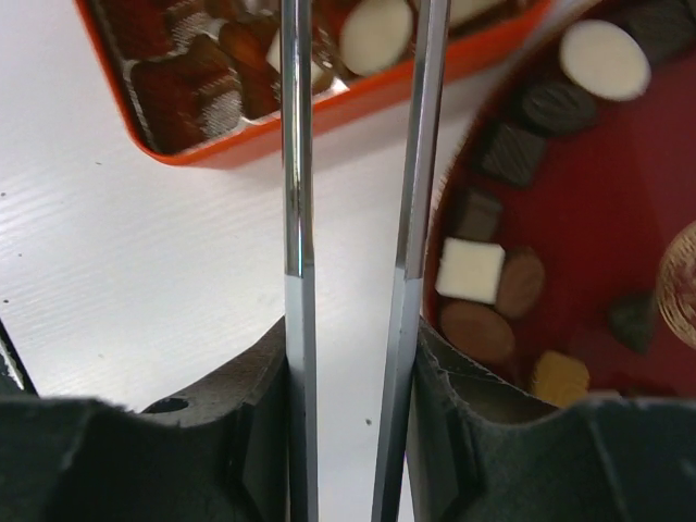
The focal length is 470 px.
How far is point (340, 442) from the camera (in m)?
0.270
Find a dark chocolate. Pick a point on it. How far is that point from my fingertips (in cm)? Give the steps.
Where the fingertips would meet: at (351, 315), depth ≈ 15.0 cm
Dark chocolate: at (632, 310), depth ≈ 22.5 cm
Forward = object depth - fingertip depth = 22.5 - 15.0 = 7.5 cm
Right of the fingertips ≈ 13.4 cm
Down from the fingertips ≈ 0.6 cm
Distance = √(forward² + right² + down²) = √(7.5² + 13.4² + 0.6²) = 15.4 cm
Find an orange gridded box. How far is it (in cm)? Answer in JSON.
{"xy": [194, 81], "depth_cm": 23.5}
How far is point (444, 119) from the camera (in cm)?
23.3
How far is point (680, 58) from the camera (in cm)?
21.0
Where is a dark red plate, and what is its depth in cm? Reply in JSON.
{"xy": [668, 207], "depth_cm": 22.4}
